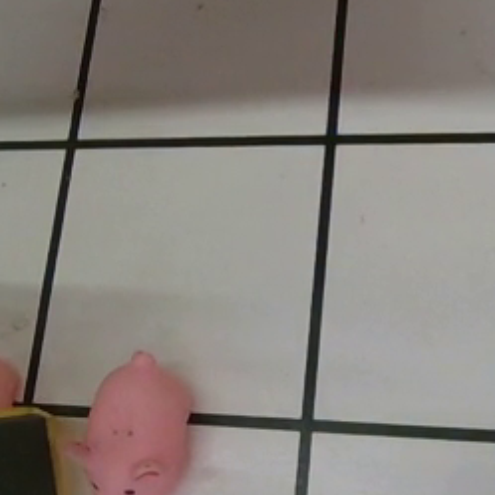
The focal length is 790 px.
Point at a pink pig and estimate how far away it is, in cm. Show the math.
Position in the image: (134, 454)
Opposite edges: (91, 412), (185, 460)
Size in the image = sqrt((185 - 91)^2 + (460 - 412)^2) = 106 px
Actual size: about 3.2 cm
Distance from the camera = focal length * actual size / size in the image = 790 * 3.2 / 106 = 23.8 cm
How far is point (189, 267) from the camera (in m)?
0.274
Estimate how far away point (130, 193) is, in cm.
28.6
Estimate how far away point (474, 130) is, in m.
0.267
